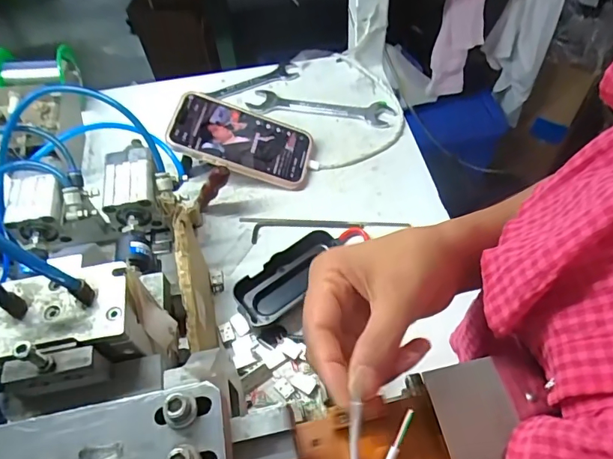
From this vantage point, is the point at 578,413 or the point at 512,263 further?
the point at 512,263

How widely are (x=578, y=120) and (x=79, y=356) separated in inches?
46.94

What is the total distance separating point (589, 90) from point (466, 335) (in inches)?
38.60

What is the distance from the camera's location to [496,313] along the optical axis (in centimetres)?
24.7

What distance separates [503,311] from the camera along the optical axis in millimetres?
243

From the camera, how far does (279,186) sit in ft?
1.66

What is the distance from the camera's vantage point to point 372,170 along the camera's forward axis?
0.52 metres

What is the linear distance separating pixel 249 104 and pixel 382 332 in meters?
0.43

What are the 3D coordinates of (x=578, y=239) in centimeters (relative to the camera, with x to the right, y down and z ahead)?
(12.8, 0.5, 21.0)

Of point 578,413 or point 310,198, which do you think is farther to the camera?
point 310,198

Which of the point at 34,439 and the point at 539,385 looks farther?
the point at 539,385

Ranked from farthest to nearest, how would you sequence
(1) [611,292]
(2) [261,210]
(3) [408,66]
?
(3) [408,66]
(2) [261,210]
(1) [611,292]

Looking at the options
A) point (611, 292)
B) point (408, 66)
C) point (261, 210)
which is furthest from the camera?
point (408, 66)

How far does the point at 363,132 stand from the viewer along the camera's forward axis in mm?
552

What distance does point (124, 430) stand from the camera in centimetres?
18.1

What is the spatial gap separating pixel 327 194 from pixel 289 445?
0.32 metres

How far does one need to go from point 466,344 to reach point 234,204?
0.933ft

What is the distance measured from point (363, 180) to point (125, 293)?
323 mm

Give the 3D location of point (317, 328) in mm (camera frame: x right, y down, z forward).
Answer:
(6, 49, 229)

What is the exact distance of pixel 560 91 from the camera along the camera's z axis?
1.07 metres

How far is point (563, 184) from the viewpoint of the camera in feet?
0.90

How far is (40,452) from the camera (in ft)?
0.58

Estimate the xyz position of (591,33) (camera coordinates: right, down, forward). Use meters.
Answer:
(0.658, -0.453, 1.026)
